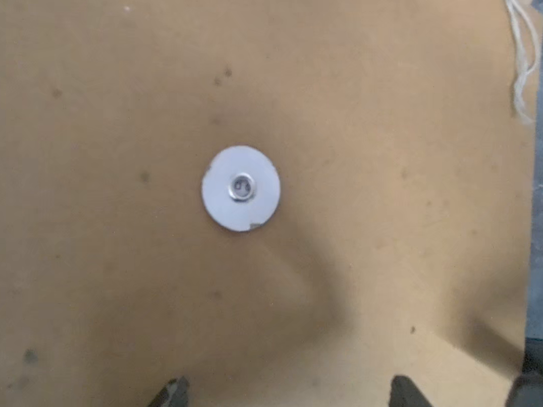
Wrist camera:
<question>The white disc button at 240,189 — how much sideways and how much up or down to line up, in cm? No need to be exact. Spell it out.</question>
<answer>One centimetre left, then five centimetres up</answer>
<question>1 centimetre forward along the gripper axis — would that still leave it short of the white disc button at 240,189? Reply YES or NO.</question>
<answer>YES</answer>
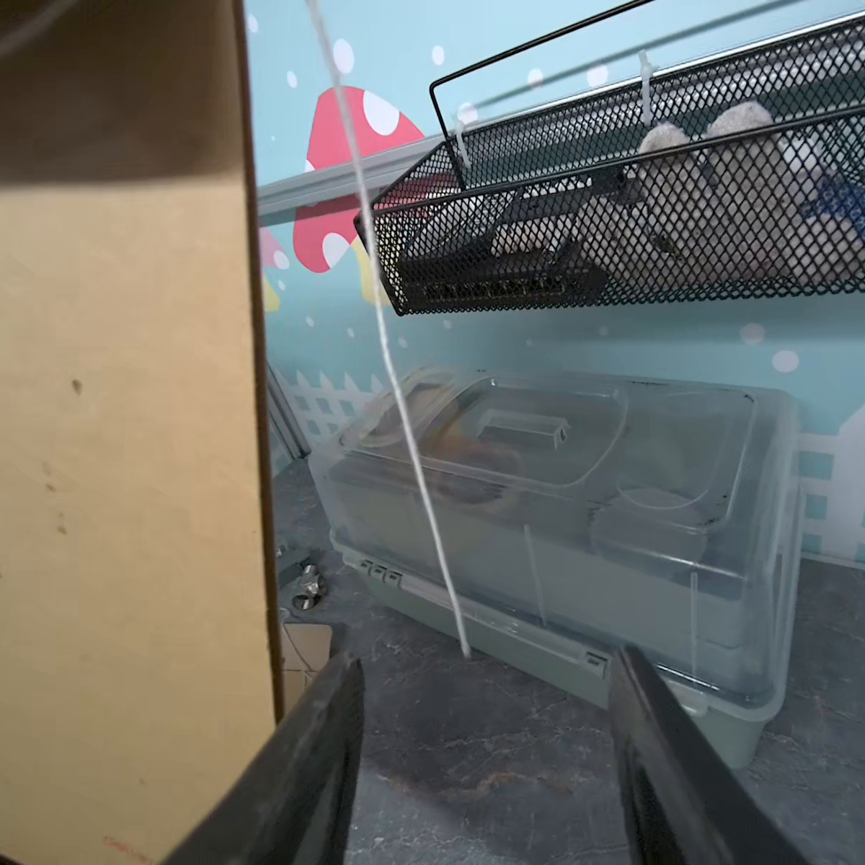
<question>The bag at 27,488 — how much sideways and how much up or down to line up, in cm? No need to be exact. Spell it out.</question>
<answer>Thirteen centimetres left, then one centimetre up</answer>
<question>9.8 centimetres forward along the gripper axis — would that still leave it short of the bag at 27,488? Reply YES or NO.</question>
<answer>NO</answer>
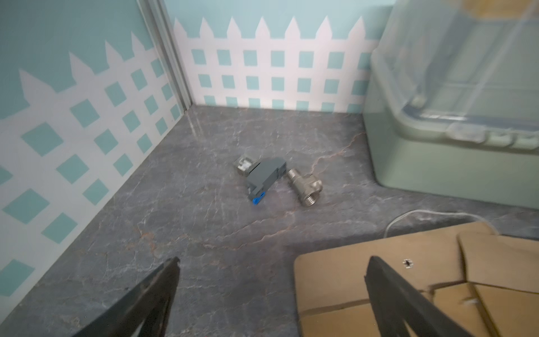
<question>6 centimetres forward along the gripper axis — would that still leave it short of the metal fitting? Reply YES or NO.</question>
<answer>YES</answer>
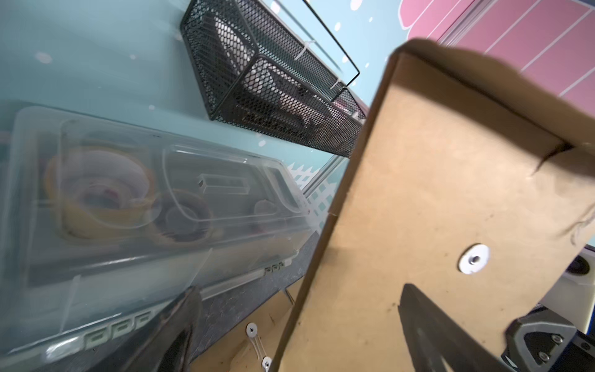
<question>6 centimetres forward along the gripper axis — would that still leave it short of the white button disc at 473,263? Reply YES or NO.</question>
<answer>NO</answer>
